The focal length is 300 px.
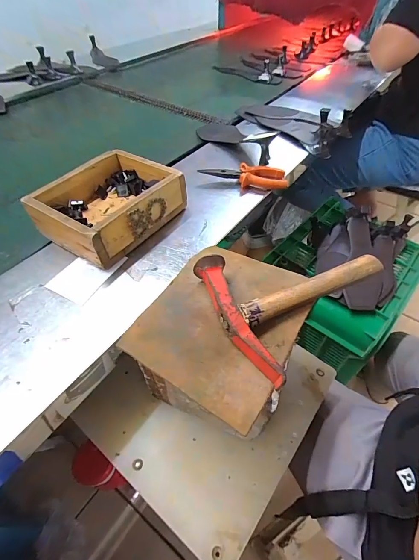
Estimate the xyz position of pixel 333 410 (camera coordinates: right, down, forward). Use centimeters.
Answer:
(18.3, 19.2, 43.7)

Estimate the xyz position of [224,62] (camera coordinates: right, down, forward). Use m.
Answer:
(0.052, -0.770, 1.047)

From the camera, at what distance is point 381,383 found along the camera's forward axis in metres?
0.89

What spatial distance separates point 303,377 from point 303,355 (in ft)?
0.11

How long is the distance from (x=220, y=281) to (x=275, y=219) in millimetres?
937

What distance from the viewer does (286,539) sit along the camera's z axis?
61.1cm

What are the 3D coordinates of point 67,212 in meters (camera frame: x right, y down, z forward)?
(-0.211, -0.100, 0.438)

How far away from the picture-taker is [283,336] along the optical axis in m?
0.30

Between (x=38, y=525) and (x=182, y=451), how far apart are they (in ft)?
2.37

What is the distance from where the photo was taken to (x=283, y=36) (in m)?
1.24

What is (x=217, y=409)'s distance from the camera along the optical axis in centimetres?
25.7

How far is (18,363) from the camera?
0.32 metres

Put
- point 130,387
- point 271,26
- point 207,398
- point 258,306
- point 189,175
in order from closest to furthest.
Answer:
point 207,398, point 258,306, point 130,387, point 189,175, point 271,26

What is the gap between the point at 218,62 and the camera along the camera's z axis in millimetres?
1046

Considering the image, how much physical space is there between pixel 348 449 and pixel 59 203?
52.4 centimetres

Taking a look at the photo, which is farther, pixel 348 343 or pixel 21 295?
pixel 348 343

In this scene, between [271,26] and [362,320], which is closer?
[362,320]

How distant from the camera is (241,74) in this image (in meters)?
0.99

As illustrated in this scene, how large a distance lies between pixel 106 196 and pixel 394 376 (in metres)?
0.64

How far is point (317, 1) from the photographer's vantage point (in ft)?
3.67

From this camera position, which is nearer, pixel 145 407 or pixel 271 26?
pixel 145 407

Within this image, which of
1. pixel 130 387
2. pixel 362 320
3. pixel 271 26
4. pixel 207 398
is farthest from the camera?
pixel 271 26

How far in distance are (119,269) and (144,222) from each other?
0.243 ft
